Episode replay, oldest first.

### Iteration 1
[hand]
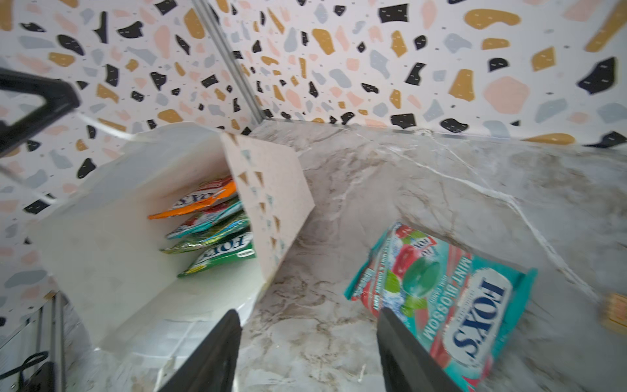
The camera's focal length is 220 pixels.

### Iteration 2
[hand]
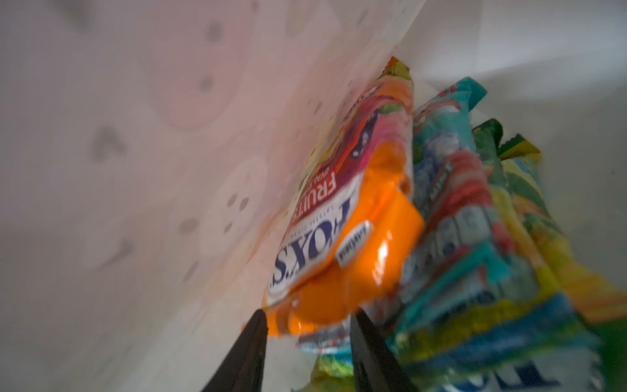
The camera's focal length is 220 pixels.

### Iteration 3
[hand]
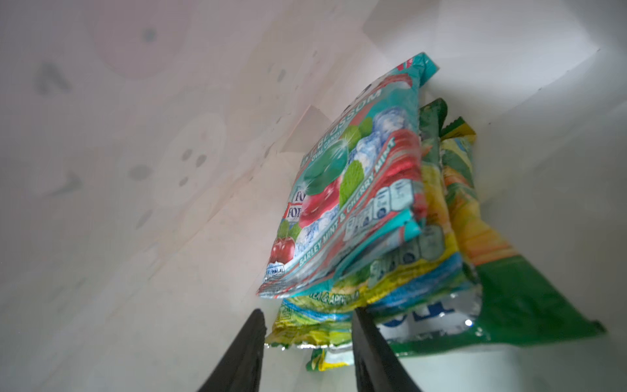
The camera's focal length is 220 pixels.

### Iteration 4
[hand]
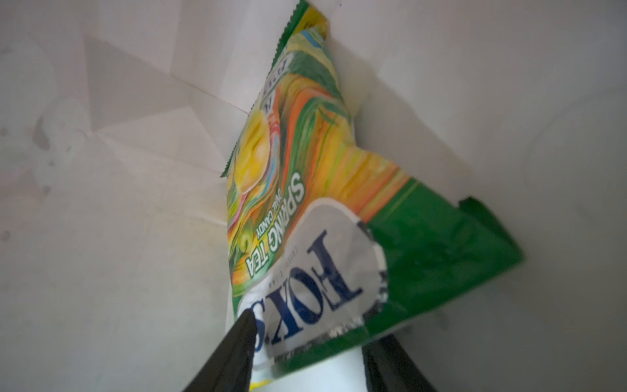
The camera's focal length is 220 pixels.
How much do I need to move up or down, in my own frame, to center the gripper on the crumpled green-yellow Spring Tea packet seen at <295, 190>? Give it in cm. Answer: up by 4.7 cm
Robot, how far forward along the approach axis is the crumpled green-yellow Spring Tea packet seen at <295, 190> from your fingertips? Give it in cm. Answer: 2.2 cm
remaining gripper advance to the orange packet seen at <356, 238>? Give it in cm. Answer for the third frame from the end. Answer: 0.9 cm
